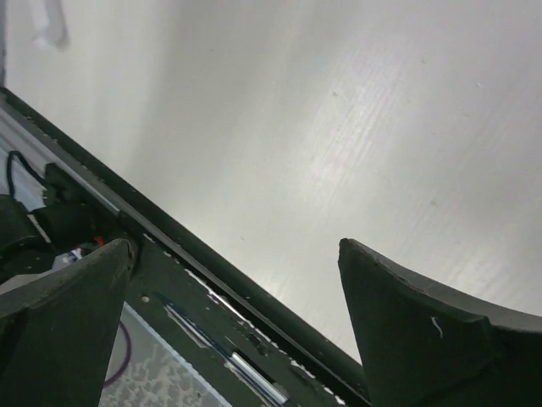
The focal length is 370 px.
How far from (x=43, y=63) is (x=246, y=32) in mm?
310

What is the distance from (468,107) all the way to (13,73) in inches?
21.87

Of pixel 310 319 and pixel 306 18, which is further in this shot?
pixel 310 319

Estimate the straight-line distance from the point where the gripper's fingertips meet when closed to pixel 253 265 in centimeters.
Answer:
20.4

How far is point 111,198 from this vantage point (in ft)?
1.419

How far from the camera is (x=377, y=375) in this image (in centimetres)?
11.3

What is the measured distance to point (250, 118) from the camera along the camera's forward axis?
0.310m

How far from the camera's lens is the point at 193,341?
1.357ft

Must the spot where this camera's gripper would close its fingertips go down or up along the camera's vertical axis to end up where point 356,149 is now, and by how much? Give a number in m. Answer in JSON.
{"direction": "up", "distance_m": 0.056}

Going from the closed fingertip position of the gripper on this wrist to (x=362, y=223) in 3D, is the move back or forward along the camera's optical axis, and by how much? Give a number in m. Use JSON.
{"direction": "forward", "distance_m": 0.137}

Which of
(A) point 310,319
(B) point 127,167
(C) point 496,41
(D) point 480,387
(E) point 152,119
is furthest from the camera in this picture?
(B) point 127,167

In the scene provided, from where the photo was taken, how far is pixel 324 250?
307 millimetres

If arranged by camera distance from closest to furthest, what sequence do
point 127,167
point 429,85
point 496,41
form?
point 496,41
point 429,85
point 127,167

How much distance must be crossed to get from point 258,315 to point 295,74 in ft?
0.745

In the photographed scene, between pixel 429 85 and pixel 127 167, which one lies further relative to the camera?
pixel 127 167

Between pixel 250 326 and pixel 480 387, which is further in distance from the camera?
pixel 250 326

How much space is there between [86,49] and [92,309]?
0.384 m

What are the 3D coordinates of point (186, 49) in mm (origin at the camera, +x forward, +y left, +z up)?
(325, 77, 139)

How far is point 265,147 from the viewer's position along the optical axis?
0.311 metres

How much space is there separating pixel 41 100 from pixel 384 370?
526mm

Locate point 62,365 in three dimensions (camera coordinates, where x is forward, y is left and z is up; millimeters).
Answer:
(87, 53, -41)

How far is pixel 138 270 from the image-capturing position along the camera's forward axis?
0.435 metres

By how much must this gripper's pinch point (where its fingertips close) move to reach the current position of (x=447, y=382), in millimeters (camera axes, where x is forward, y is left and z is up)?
(-72, -51, -19)

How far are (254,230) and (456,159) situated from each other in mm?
171

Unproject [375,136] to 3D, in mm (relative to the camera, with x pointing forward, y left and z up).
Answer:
(264, -72, 47)

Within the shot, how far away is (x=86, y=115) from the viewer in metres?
0.421

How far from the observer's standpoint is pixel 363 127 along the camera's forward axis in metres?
0.267
